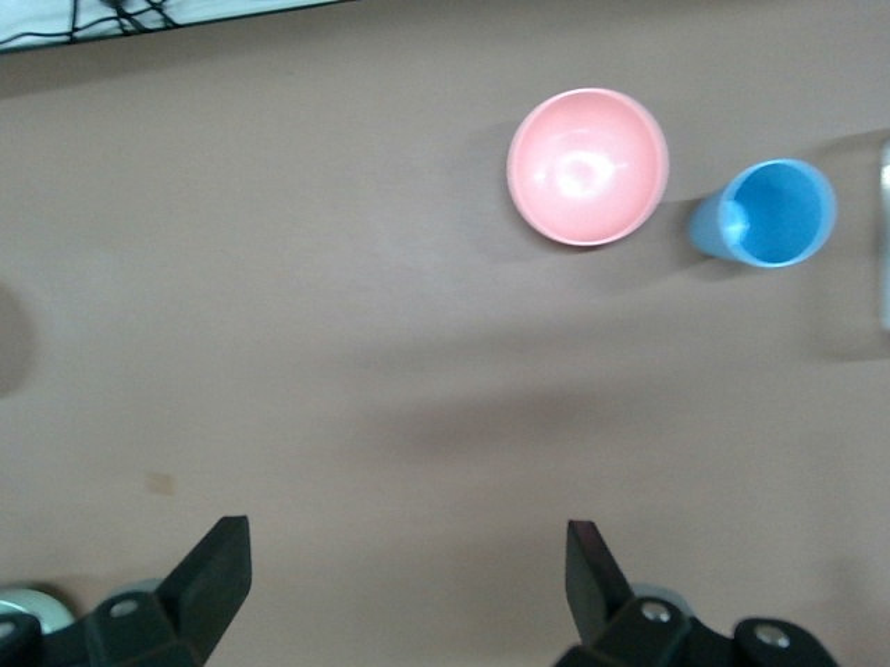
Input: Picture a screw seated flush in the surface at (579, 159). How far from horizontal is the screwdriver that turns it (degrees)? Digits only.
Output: 80
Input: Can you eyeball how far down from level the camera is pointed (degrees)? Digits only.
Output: 83
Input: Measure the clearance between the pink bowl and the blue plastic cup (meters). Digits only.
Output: 0.03
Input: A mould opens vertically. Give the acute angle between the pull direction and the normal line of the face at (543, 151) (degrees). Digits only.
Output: 30
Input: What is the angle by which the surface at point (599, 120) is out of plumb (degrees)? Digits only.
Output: 57
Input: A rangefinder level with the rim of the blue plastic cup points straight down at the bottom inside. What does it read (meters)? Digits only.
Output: 0.10
